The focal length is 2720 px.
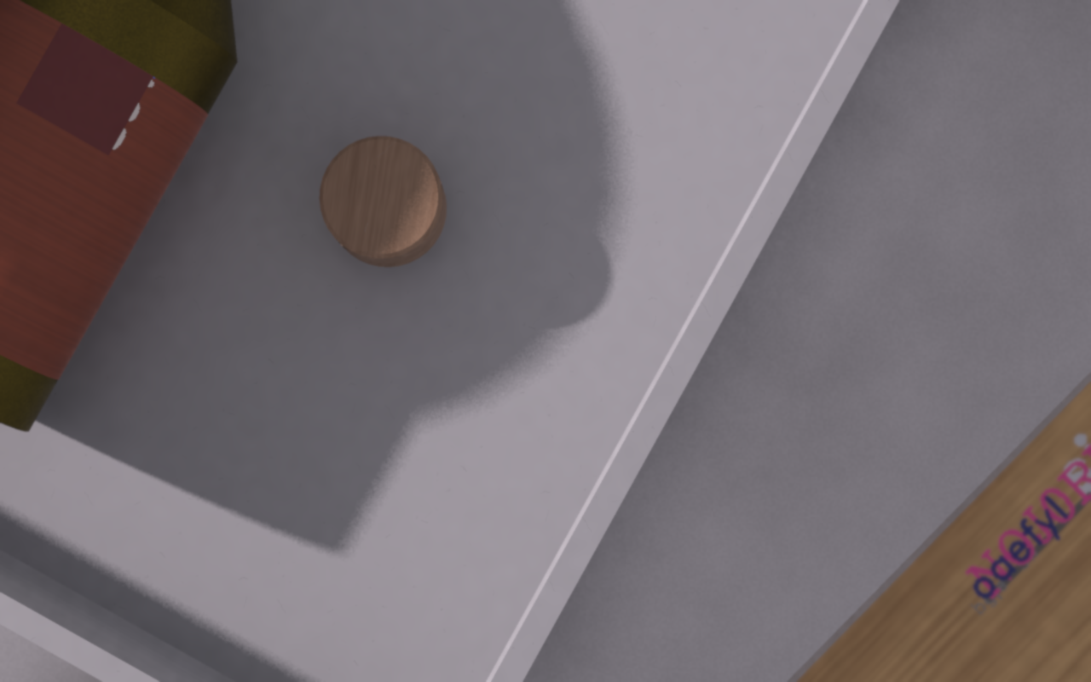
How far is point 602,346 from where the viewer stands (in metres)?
0.715

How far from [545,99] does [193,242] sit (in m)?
0.100

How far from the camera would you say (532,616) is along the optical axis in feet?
2.097

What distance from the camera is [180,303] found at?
0.716 meters

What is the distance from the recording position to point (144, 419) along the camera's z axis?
0.714m

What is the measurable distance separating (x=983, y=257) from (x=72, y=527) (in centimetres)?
25.0

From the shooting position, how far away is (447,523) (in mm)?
712

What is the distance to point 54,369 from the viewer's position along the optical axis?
674 mm

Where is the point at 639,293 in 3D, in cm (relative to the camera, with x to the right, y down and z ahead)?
(2.5, -1.2, 71.5)

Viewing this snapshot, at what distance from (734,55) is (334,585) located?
0.174 metres

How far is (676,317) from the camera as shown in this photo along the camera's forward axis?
28.15 inches

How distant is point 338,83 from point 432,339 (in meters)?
0.072

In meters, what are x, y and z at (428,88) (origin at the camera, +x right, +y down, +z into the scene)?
(-0.031, -0.067, 0.718)

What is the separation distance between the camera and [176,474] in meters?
0.713

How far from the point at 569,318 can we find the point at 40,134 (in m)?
0.149

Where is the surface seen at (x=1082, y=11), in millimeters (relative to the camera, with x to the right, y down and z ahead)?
(142, -87, 722)

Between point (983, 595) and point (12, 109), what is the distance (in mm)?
977

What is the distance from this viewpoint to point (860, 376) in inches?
28.23
